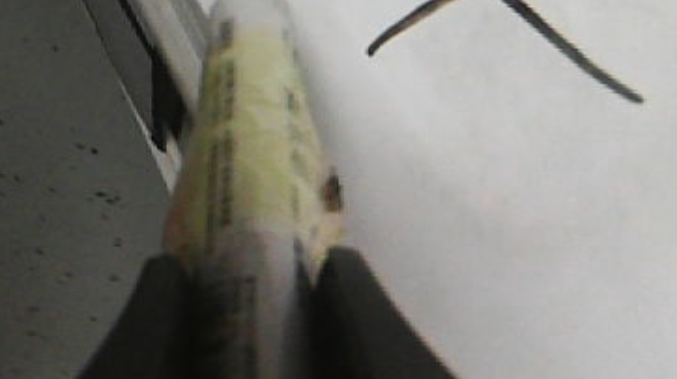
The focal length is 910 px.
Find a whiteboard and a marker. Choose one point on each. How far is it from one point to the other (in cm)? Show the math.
Whiteboard: at (625, 269), depth ≈ 20.7 cm
Marker: at (255, 208), depth ≈ 11.9 cm
Offset across the image ≈ 8.7 cm
Depth offset = 20.7 − 11.9 = 8.8 cm
Distance = √(offset across the image² + depth offset²) = √(8.7² + 8.8²) = 12.4 cm
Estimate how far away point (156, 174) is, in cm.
107.3
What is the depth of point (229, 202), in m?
0.120
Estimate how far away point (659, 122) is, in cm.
20.1
